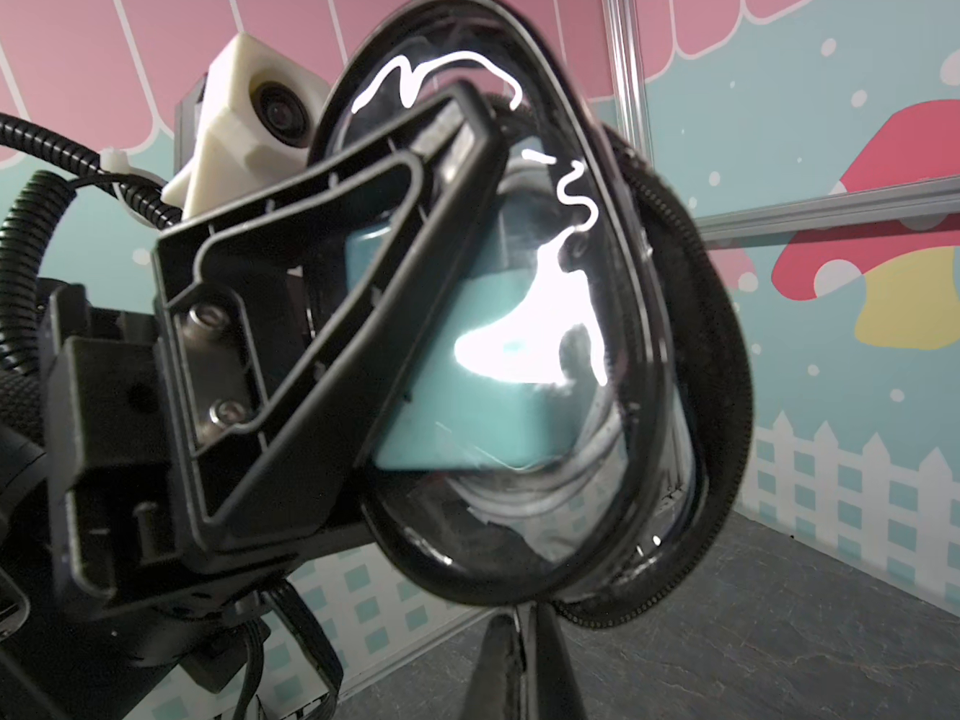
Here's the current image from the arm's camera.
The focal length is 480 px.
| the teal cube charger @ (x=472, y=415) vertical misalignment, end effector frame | Up 0.044m. |
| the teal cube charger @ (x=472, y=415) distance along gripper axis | 0.011m. |
